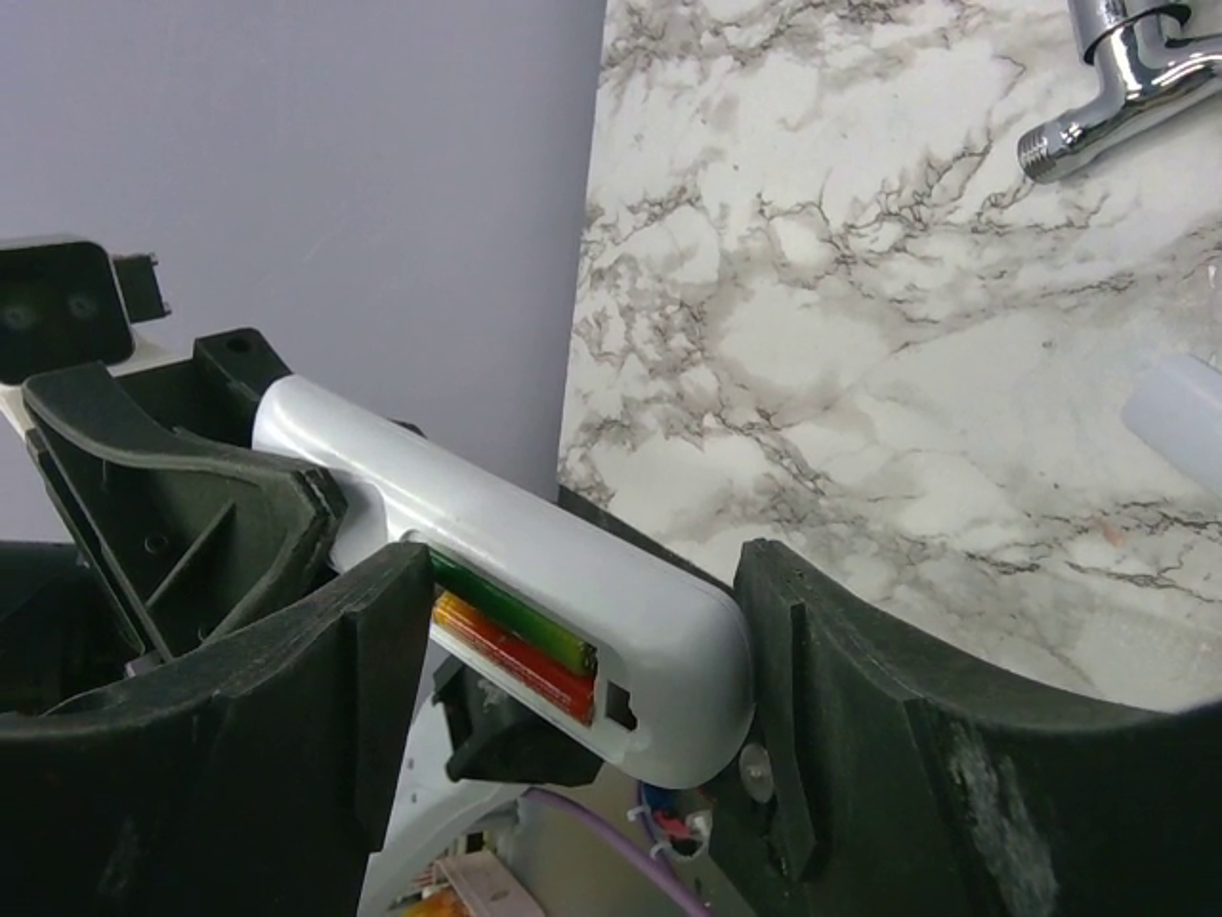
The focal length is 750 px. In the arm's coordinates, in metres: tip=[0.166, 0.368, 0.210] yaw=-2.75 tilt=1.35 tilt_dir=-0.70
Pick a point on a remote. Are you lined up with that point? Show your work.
Remote: at (495, 507)
Where the gripper would land if it went straight down: (585, 561)
Error right in the picture ≈ -0.006 m
Error up in the picture ≈ 0.011 m
Picture right, in the arm's axes = (cos(yaw), sin(yaw)) = (cos(-2.75), sin(-2.75)) = (-0.924, -0.382)
Picture up, in the arm's axes = (-sin(yaw), cos(yaw)) = (0.382, -0.924)
Move = error right × picture right + error up × picture up = -0.006 × (-0.924, -0.382) + 0.011 × (0.382, -0.924) = (0.010, -0.008) m
New position = tip + move = (0.166, 0.368) + (0.010, -0.008) = (0.176, 0.360) m
Length of the move = √(0.010² + (-0.008)²) = 0.013 m
Lined up (within 0.02 m)? 0.013 < 0.02, so yes
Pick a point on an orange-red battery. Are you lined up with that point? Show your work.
Orange-red battery: at (518, 656)
Where the gripper would land if it went straight down: (585, 561)
Error right in the picture ≈ -0.005 m
Error up in the picture ≈ -0.017 m
Picture right, in the arm's axes = (cos(yaw), sin(yaw)) = (cos(-2.75), sin(-2.75)) = (-0.924, -0.382)
Picture up, in the arm's axes = (-sin(yaw), cos(yaw)) = (0.382, -0.924)
Move = error right × picture right + error up × picture up = -0.005 × (-0.924, -0.382) + (-0.017) × (0.382, -0.924) = (-0.002, 0.018) m
New position = tip + move = (0.166, 0.368) + (-0.002, 0.018) = (0.164, 0.386) m
Length of the move = √((-0.002)² + 0.018²) = 0.018 m
Lined up (within 0.02 m)? 0.018 < 0.02, so yes
